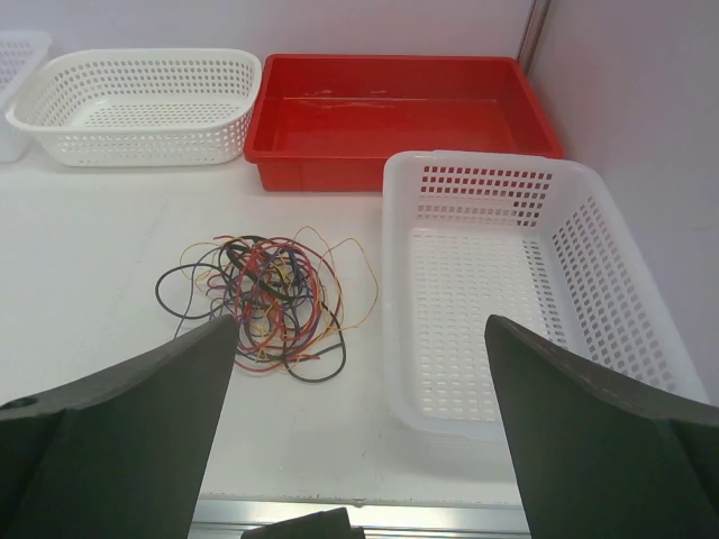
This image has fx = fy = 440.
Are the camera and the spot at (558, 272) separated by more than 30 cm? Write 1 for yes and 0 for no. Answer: 1
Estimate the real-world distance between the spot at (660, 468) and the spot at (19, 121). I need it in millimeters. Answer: about 796 mm
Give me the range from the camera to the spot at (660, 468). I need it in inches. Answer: about 2.4 in
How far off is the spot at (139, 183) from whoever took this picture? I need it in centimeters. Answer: about 66.8 cm
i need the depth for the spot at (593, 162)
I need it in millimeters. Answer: about 570 mm
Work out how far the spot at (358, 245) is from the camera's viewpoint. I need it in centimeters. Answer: about 60.6 cm
